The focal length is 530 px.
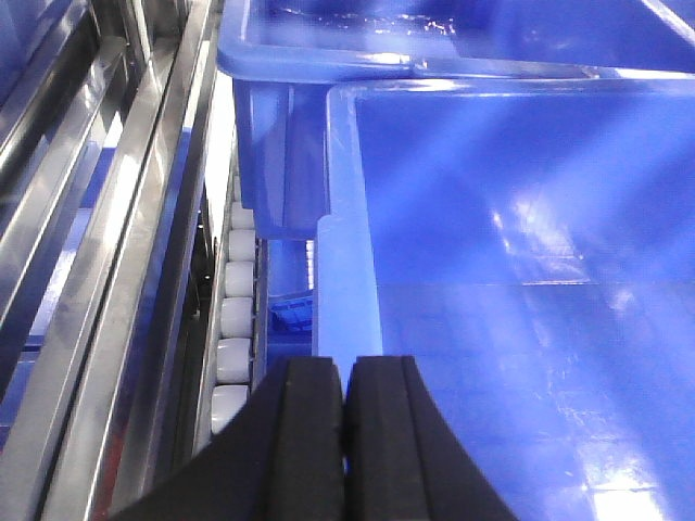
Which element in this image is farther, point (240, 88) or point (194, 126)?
point (194, 126)

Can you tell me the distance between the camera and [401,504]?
0.238ft

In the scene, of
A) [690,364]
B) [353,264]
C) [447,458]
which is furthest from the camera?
[690,364]

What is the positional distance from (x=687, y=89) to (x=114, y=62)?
630 millimetres

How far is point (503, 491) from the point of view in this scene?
32.0 centimetres

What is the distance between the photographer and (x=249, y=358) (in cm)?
38.6

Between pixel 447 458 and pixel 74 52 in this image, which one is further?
pixel 74 52

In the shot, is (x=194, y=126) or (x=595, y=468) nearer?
(x=595, y=468)

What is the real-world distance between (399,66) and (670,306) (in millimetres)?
293

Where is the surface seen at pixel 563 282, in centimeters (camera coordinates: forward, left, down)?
(43.6, -18.6, 3.7)

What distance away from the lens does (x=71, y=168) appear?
516 millimetres

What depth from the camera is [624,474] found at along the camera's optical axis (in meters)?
0.33

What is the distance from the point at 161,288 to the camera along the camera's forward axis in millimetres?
446

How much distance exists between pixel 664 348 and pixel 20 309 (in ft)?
1.51

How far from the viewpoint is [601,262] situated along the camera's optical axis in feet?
1.38

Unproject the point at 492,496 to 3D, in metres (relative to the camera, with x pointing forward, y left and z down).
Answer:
(0.073, -0.022, 0.035)

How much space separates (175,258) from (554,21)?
454mm

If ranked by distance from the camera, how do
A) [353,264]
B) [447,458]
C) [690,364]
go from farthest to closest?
[690,364]
[353,264]
[447,458]

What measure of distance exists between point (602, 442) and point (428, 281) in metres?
0.16

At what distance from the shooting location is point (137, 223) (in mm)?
453

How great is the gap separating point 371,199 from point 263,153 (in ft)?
0.27

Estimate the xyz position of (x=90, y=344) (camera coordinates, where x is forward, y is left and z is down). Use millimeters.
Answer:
(365, 162, 73)

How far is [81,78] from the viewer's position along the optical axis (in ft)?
2.17
